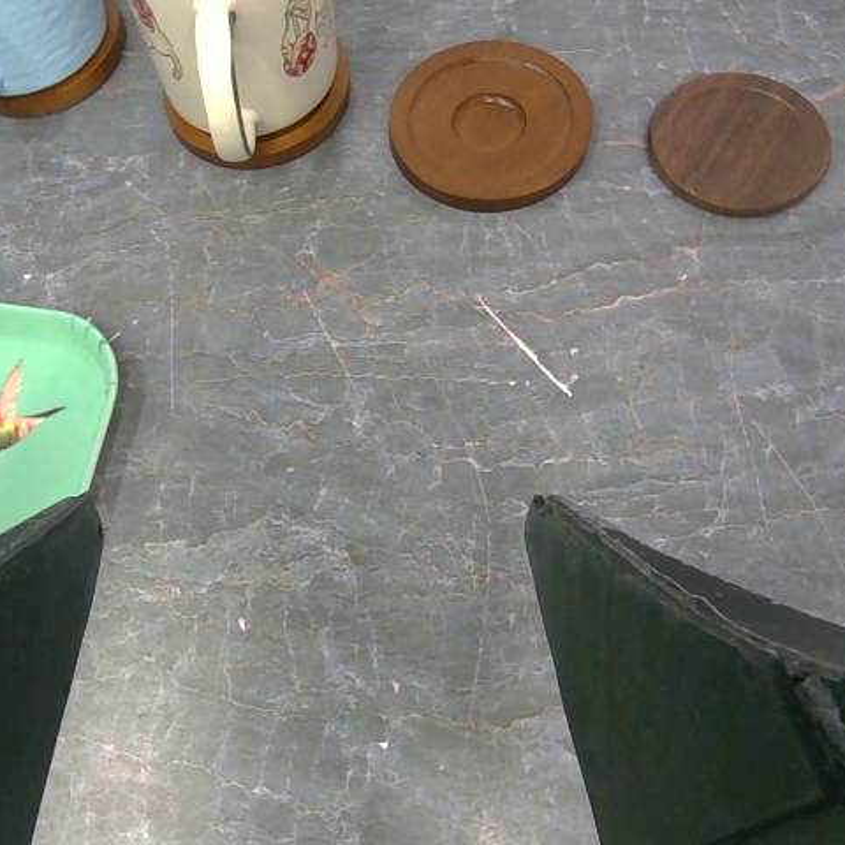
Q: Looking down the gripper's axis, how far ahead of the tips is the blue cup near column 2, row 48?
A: Something like 34.5 cm.
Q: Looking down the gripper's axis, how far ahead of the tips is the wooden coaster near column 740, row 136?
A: Something like 28.6 cm.
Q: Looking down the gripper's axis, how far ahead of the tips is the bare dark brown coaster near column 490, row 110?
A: Something like 31.7 cm.
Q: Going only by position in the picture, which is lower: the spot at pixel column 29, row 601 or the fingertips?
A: In the picture, the spot at pixel column 29, row 601 appears lower than the fingertips.
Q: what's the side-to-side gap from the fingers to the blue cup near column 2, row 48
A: Should be 17.4 cm to the left.
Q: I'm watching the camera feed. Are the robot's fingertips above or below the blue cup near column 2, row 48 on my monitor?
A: The robot's fingertips appear below the blue cup near column 2, row 48 in the shot.
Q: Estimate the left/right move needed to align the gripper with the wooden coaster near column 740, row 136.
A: It's 22.2 cm to the right.
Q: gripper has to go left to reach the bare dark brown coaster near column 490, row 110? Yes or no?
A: No
